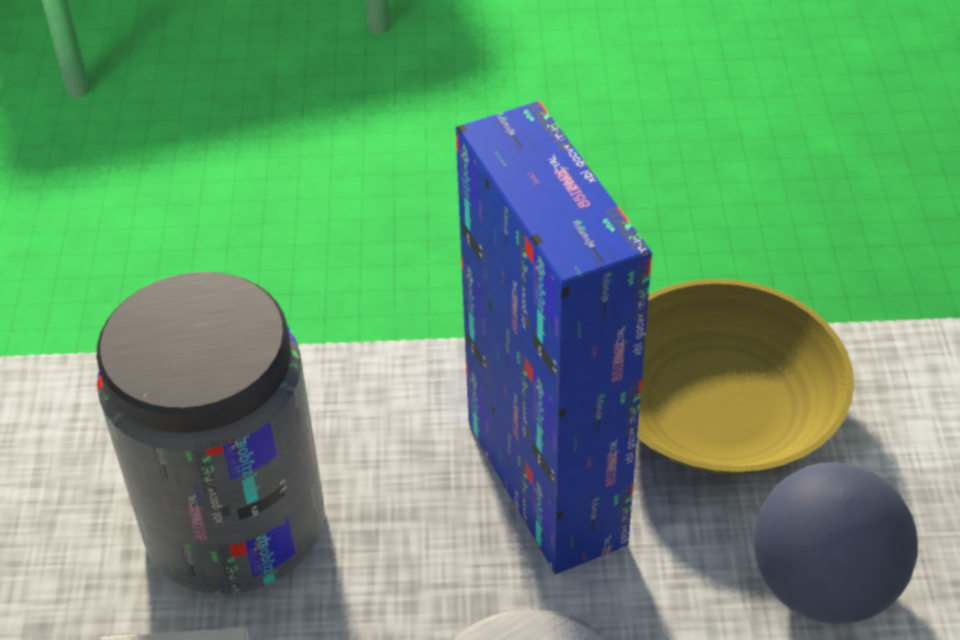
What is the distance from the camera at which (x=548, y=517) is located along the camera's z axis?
677 millimetres

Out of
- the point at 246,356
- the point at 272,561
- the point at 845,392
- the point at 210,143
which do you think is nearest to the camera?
the point at 246,356

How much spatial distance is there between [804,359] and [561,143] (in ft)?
0.697

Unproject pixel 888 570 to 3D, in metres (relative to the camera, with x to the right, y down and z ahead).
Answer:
(0.162, 0.100, 0.637)

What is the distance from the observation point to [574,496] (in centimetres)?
66.0

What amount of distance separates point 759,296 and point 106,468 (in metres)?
0.320

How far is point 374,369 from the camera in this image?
78.0 cm

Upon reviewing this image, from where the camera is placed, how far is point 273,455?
638mm

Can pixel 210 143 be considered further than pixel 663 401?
Yes

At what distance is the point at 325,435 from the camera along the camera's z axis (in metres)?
0.753

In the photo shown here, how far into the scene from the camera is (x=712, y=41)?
1.990m

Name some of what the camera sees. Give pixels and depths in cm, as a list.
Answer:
- ball (836, 543): 63.4 cm
- bowl (739, 377): 76.6 cm

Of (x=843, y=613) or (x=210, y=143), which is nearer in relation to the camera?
(x=843, y=613)

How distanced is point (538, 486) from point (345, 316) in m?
1.031

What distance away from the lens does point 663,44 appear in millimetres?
1988

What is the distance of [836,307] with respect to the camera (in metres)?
1.684

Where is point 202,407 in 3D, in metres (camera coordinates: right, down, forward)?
(-0.105, 0.033, 0.604)

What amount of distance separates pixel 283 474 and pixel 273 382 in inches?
1.95
